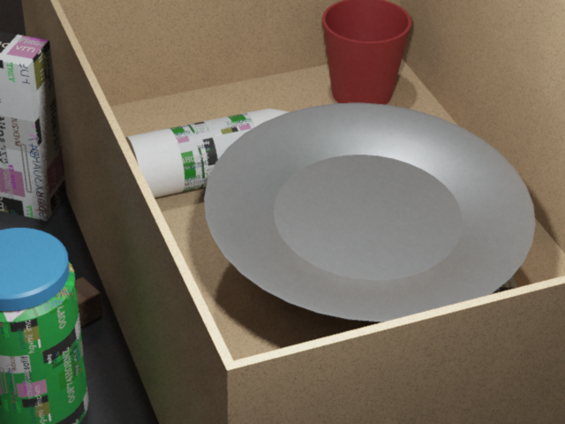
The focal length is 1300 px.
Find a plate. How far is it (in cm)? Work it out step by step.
Pixel: (369, 211)
Edges: (207, 182), (531, 241)
Size in pixels = √((531 - 207)² + (241 - 182)²) = 329 px
Real size ≈ 26.2 cm
Depth = focal length · real size / size in pixels = 1300 · 26.2 / 329 = 103.5 cm
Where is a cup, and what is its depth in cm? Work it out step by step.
Pixel: (365, 60)
Edges: (327, 52), (403, 52)
Size in pixels = 403 - 327 = 76 px
Real size ≈ 7.6 cm
Depth = focal length · real size / size in pixels = 1300 · 7.6 / 76 = 130.0 cm
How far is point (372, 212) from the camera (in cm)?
105.5
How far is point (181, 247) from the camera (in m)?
1.16
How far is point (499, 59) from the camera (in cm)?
119.7
